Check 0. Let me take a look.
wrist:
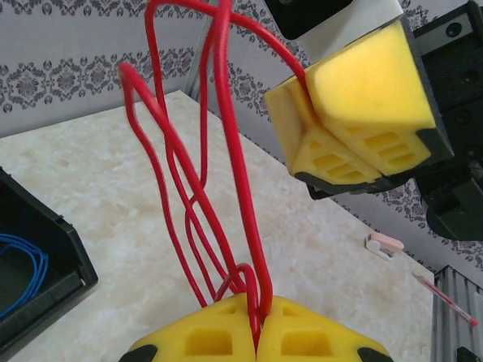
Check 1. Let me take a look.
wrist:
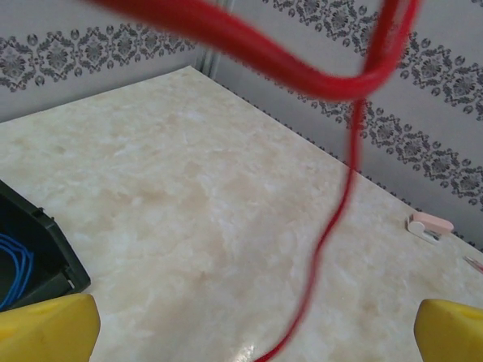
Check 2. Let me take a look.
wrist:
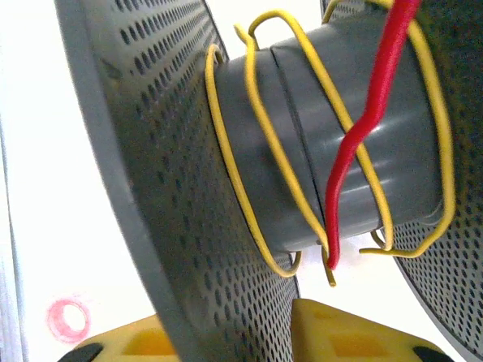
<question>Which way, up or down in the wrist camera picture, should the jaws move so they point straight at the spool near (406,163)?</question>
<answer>Up, as the camera sees it.</answer>
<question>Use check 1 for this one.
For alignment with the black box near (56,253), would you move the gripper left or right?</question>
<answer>Left for the black box near (56,253).</answer>
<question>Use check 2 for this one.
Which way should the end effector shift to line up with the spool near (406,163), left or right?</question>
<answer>Pretty sure it's right.</answer>
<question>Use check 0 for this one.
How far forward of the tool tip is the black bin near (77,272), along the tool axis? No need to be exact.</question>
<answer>186 mm from the fingertips.</answer>
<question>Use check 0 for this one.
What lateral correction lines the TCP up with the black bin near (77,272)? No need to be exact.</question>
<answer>That's 183 mm to the left.</answer>
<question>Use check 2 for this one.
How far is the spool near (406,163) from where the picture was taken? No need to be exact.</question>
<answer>It's 96 mm away.</answer>
